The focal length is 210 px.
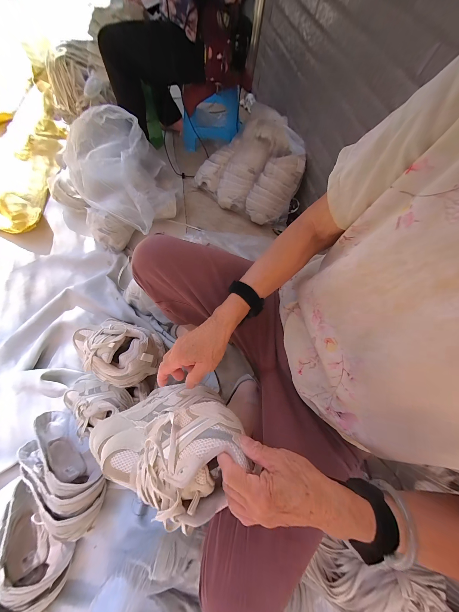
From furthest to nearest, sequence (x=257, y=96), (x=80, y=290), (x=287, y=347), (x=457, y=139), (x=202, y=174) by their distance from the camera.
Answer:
(x=257, y=96) → (x=202, y=174) → (x=80, y=290) → (x=287, y=347) → (x=457, y=139)

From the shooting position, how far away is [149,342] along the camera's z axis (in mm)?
490

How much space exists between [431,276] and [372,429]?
0.208m

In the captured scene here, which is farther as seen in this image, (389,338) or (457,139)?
(389,338)

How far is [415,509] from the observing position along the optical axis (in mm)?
221

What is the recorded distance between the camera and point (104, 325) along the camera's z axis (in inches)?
28.99

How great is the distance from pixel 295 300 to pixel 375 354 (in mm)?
156

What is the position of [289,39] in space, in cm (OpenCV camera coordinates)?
(28.3, -125.1, 98.0)

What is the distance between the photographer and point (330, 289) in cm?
27.2

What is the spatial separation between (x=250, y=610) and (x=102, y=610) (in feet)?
1.395

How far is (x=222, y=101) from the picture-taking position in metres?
1.159

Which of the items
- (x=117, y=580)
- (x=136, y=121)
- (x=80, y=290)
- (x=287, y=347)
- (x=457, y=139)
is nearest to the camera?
(x=457, y=139)

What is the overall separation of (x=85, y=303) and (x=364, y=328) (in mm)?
897

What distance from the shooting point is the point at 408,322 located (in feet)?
0.659

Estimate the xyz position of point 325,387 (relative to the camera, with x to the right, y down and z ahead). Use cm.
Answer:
(15.2, 12.8, 32.9)

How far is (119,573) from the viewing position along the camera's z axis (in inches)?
18.84

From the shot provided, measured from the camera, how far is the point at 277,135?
0.896 meters

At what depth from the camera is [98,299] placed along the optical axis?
742mm

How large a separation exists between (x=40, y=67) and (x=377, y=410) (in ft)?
7.998

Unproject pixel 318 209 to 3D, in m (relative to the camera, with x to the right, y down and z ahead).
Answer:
(0.124, -0.134, 0.291)

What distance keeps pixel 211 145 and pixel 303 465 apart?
149.9cm

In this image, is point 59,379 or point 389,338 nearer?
point 389,338

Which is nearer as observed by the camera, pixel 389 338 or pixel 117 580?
pixel 389 338
